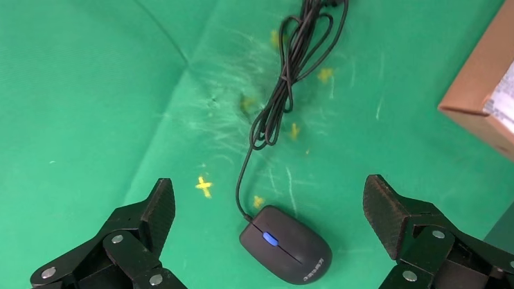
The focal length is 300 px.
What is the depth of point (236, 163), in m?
0.286
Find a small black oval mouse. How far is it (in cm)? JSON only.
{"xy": [287, 247], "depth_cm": 30.5}
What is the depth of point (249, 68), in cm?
26.0
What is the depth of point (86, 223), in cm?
27.2
